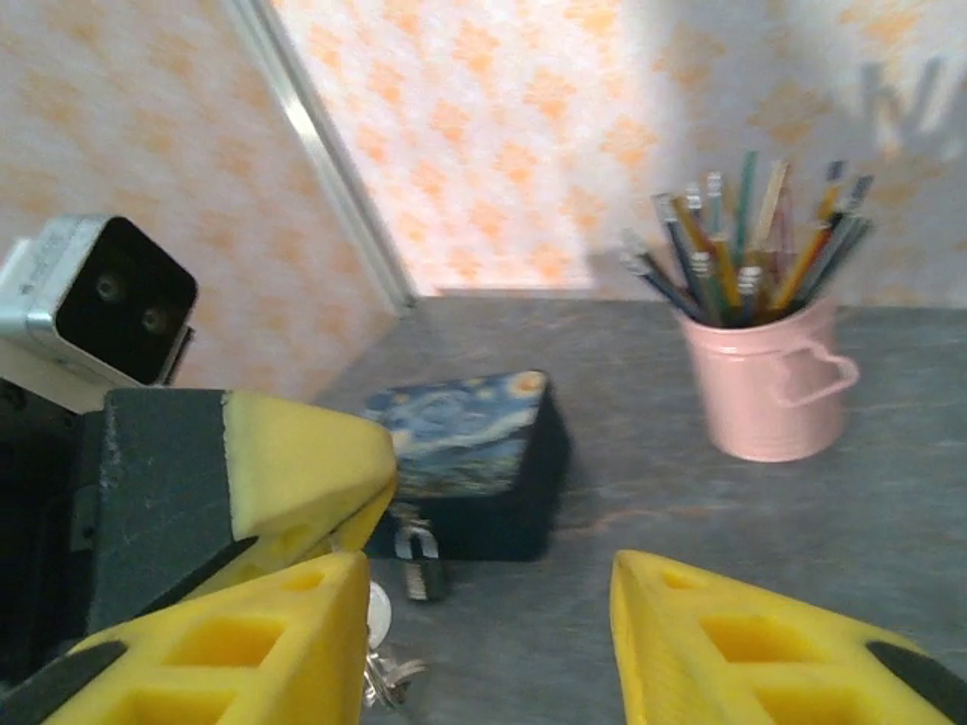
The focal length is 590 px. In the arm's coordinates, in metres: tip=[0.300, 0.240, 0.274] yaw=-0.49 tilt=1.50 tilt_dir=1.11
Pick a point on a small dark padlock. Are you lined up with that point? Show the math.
Small dark padlock: pixel (419, 558)
Spot straight below the gripper: below the image
Gap right in the image ≈ -0.146 m
Gap up in the image ≈ 0.228 m
Image right, in the arm's axes = (cos(yaw), sin(yaw)) = (cos(-0.49), sin(-0.49)) = (0.882, -0.471)
Image up, in the arm's axes = (-sin(yaw), cos(yaw)) = (0.471, 0.882)
Move = gap right · image right + gap up · image up = -0.146 · (0.882, -0.471) + 0.228 · (0.471, 0.882) = (-0.021, 0.270) m
New position = tip + move = (0.300, 0.240) + (-0.021, 0.270) = (0.279, 0.510) m
Length of the move = √((-0.021)² + 0.270²) = 0.271 m
Lined up (within 0.02 m)? 0.271 ≥ 0.02, so no
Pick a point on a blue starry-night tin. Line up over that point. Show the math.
Blue starry-night tin: pixel (461, 455)
Spot straight below the gripper: below the image
Gap right in the image ≈ -0.093 m
Gap up in the image ≈ 0.263 m
Image right, in the arm's axes = (cos(yaw), sin(yaw)) = (cos(-0.49), sin(-0.49)) = (0.882, -0.471)
Image up, in the arm's axes = (-sin(yaw), cos(yaw)) = (0.471, 0.882)
Move = gap right · image right + gap up · image up = -0.093 · (0.882, -0.471) + 0.263 · (0.471, 0.882) = (0.042, 0.276) m
New position = tip + move = (0.300, 0.240) + (0.042, 0.276) = (0.342, 0.516) m
Length of the move = √(0.042² + 0.276²) = 0.279 m
Lined up to begin with (within 0.02 m)? 0.279 ≥ 0.02, so no
